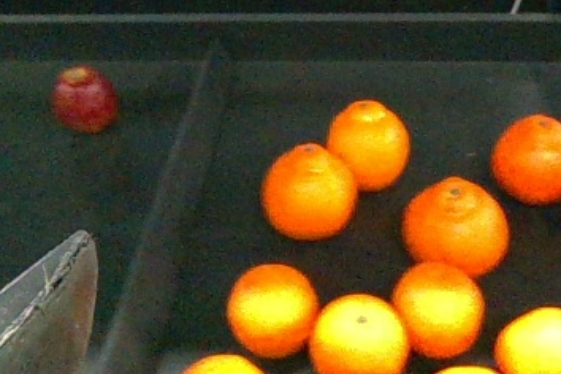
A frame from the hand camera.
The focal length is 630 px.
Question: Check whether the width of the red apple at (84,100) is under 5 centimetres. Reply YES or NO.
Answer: NO

